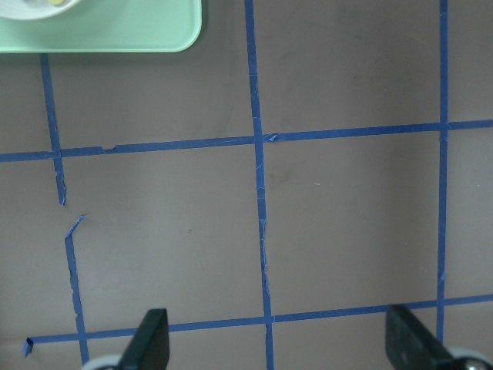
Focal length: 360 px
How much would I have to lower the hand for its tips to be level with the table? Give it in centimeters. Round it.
29 centimetres.
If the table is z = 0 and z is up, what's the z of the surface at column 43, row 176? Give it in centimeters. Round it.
0 centimetres.
